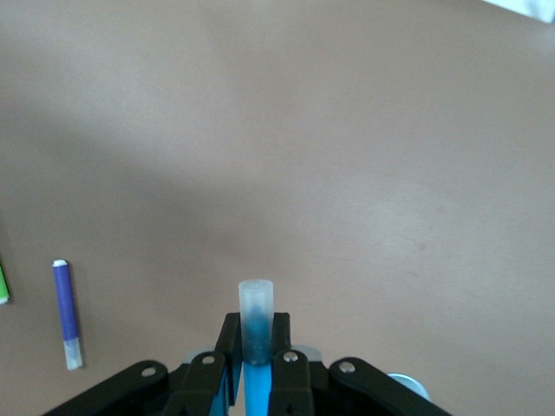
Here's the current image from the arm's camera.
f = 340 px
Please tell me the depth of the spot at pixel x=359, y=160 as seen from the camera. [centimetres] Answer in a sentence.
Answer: The distance from the camera to the spot at pixel x=359, y=160 is 39.2 cm.
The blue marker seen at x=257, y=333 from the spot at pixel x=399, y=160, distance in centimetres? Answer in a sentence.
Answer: The distance from the blue marker seen at x=257, y=333 to the spot at pixel x=399, y=160 is 30.7 cm.
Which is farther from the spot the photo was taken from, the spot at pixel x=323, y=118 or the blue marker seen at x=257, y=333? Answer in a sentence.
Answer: Of the spot at pixel x=323, y=118 and the blue marker seen at x=257, y=333, the more distant from the viewpoint is the spot at pixel x=323, y=118.
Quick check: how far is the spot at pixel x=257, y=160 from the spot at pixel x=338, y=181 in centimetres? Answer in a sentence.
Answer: The real-world distance between the spot at pixel x=257, y=160 and the spot at pixel x=338, y=181 is approximately 9.8 cm.
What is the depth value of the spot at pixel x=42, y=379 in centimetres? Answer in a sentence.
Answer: The spot at pixel x=42, y=379 sits 41.6 cm from the camera.
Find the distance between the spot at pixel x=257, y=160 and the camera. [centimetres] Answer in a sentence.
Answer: From where the picture was taken, the spot at pixel x=257, y=160 is about 39.8 cm away.
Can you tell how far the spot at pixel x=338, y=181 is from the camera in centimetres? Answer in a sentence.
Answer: Looking through the camera, the spot at pixel x=338, y=181 is about 39.3 cm away.
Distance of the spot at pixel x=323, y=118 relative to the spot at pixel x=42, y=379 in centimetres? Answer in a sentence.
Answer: The Euclidean distance from the spot at pixel x=42, y=379 to the spot at pixel x=323, y=118 measures 47.4 cm.
